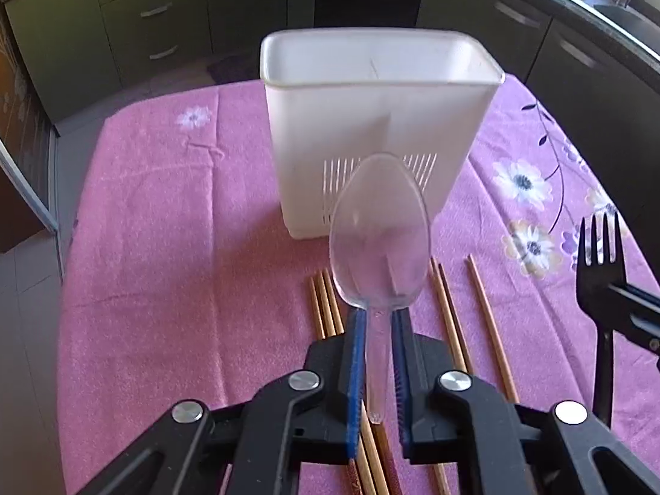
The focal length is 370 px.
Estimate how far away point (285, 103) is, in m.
0.19
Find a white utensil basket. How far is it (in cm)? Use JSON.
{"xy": [348, 94], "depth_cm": 19.5}
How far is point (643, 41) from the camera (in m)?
0.78
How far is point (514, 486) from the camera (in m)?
0.05
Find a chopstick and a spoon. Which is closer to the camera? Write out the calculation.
Chopstick: at (381, 475), depth ≈ 21.1 cm
Spoon: at (381, 224), depth ≈ 15.0 cm
Depths: 15.0 < 21.1
Answer: spoon
